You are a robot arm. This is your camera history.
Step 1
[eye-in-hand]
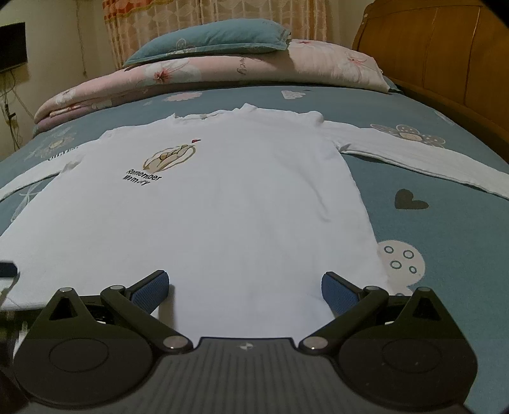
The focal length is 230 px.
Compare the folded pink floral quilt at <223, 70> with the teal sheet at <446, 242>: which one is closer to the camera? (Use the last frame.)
The teal sheet
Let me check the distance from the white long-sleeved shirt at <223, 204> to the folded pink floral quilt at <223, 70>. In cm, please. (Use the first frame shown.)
78.0 cm
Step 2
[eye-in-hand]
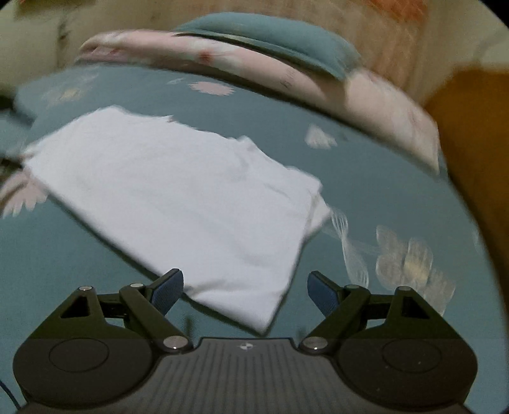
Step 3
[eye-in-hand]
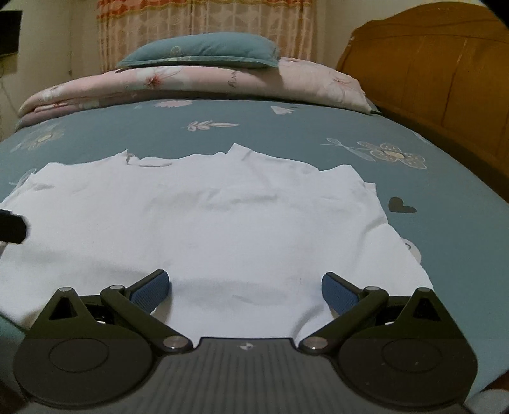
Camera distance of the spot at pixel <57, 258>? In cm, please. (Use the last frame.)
14.6 cm
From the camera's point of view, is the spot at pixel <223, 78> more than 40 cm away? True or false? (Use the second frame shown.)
True
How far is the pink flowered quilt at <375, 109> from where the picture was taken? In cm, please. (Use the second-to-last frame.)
62.6 cm
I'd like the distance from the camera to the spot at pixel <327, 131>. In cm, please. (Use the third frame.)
50.3 cm
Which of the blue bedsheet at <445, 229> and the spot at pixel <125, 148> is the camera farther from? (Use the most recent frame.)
The spot at pixel <125, 148>
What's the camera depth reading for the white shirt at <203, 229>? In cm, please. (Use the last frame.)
18.6 cm
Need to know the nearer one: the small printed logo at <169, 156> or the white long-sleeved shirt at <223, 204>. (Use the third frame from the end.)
The white long-sleeved shirt
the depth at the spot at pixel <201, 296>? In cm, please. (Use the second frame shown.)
18.2 cm
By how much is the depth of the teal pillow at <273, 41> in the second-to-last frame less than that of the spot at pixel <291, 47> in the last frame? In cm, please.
127.3 cm
